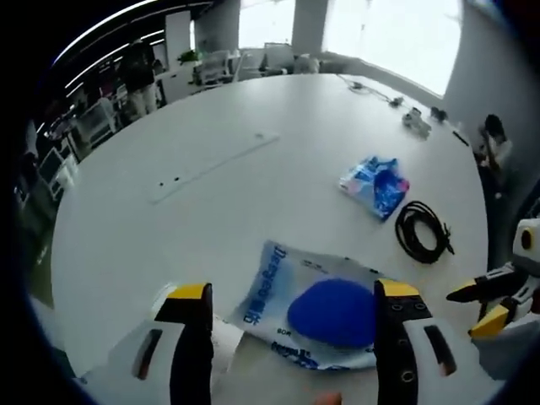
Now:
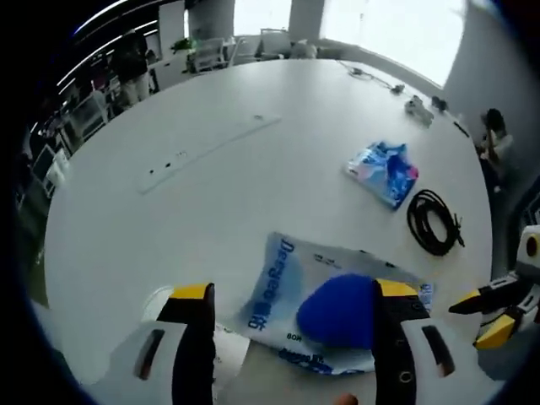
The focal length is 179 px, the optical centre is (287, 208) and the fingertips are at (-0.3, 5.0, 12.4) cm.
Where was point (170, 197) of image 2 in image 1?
[178, 208]
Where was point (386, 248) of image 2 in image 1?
[372, 256]
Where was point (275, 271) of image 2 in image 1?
[268, 273]
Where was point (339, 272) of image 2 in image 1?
[327, 276]
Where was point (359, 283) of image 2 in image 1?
[347, 287]
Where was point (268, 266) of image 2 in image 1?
[263, 268]
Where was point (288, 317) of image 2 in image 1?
[279, 314]
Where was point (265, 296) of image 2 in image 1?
[259, 294]
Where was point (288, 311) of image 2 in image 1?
[280, 309]
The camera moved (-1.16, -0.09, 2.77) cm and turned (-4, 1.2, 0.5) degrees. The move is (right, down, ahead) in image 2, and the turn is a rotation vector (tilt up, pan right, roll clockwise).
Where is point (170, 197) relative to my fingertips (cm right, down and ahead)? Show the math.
Match in image 1: (178, 208)
Lens distortion: too large to triangulate
Depth ≈ 21.1 cm
Right of the camera ≈ -16.2 cm
Down from the camera ≈ -1.4 cm
From the fingertips = (right, down, depth) - fingertips = (-16.2, -1.4, 21.1) - (-0.3, 5.0, 12.4) = (-15.9, -6.4, 8.7) cm
If I closed now, would that point be between the fingertips? no
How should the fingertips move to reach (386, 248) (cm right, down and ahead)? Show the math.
Match in image 1: (372, 256)
Lens distortion: too large to triangulate
Depth ≈ 19.5 cm
Right of the camera ≈ 12.3 cm
Down from the camera ≈ 5.0 cm
From the fingertips = (right, down, depth) - fingertips = (12.3, 5.0, 19.5) - (-0.3, 5.0, 12.4) = (12.6, 0.0, 7.1) cm
If I closed now, would that point be between the fingertips? no
